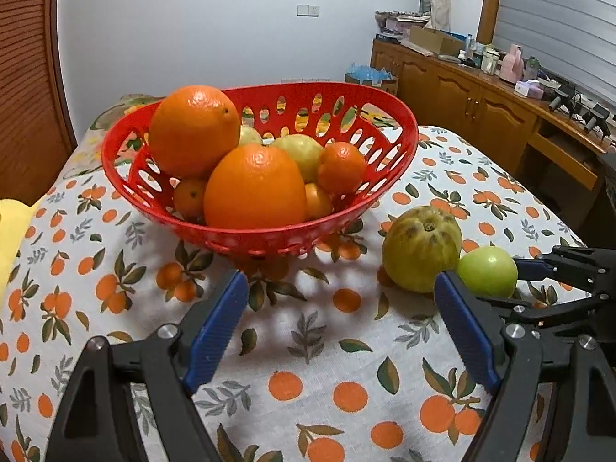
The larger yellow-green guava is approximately 2.2 inches in width.
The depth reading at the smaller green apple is 6.8 inches.
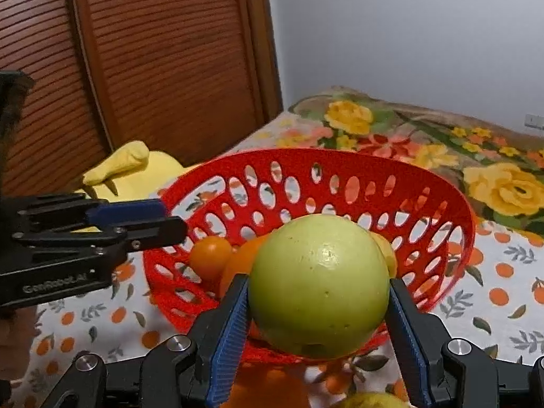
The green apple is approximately 1.9 inches in width.
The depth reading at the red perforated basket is 11.1 inches.
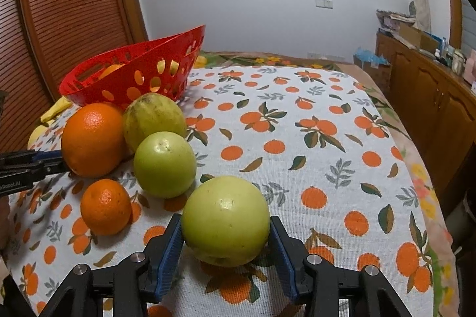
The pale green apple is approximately 1.9 inches in width.
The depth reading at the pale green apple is 3.8 inches.
